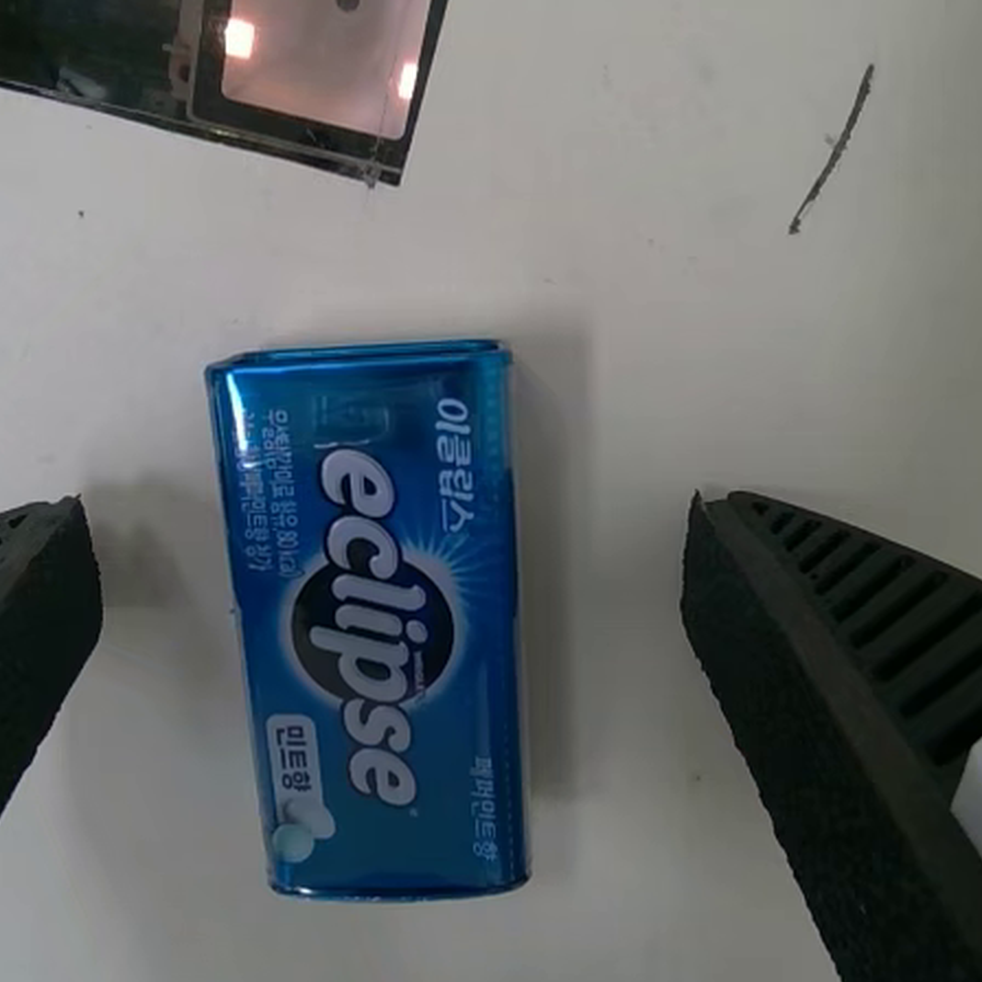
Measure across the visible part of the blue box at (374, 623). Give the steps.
Real size ≈ 3.6 cm
Opposite edges: (242, 630), (515, 616)
Size in pixels = √((515 − 242)² + (630 − 616)²) = 273 px
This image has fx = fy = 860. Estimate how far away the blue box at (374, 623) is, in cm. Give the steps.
Distance = focal length × real size / size in pixels = 860 × 3.6 / 273 = 11.3 cm
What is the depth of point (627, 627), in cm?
12.5
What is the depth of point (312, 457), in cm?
10.6
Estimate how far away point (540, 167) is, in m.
0.109
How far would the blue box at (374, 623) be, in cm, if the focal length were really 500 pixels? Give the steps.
Distance = focal length × real size / size in pixels = 500 × 3.6 / 273 = 6.6 cm
